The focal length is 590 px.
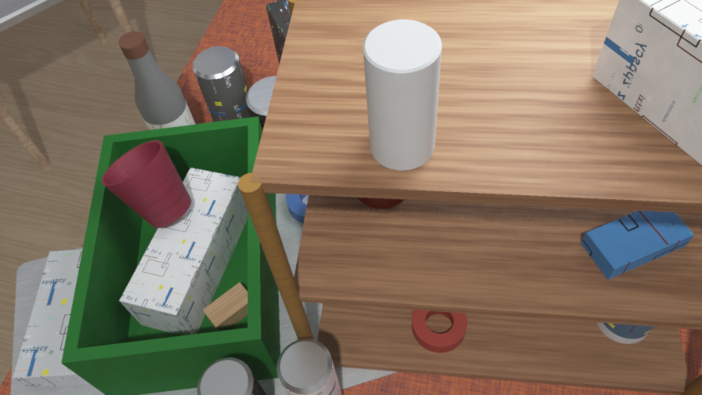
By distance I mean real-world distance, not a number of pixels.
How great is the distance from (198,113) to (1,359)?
0.878 m

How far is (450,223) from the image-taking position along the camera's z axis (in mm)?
570

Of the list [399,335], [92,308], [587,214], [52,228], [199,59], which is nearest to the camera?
[587,214]

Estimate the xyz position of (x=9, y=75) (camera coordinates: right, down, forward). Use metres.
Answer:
(-1.119, -0.398, 1.937)

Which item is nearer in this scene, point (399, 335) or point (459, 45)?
point (459, 45)

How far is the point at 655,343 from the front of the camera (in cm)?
66.6

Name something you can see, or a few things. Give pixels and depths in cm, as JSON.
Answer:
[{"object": "cup", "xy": [150, 185], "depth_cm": 66.5}, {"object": "block", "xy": [228, 308], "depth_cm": 71.0}, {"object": "box", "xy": [635, 240], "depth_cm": 52.1}]

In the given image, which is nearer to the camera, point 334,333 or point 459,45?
point 459,45

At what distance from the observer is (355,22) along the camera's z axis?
0.481 metres

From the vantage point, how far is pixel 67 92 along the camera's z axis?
6.142 feet

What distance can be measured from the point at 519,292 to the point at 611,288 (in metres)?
0.080

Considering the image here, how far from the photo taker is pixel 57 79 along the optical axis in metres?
1.909

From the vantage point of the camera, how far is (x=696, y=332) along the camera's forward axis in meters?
0.684

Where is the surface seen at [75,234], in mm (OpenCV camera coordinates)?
(-725, 98, 1558)

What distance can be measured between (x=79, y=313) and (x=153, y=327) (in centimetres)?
12.3

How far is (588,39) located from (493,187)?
6.33 inches

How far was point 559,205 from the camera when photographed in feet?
1.245

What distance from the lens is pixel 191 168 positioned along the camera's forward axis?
0.776 m
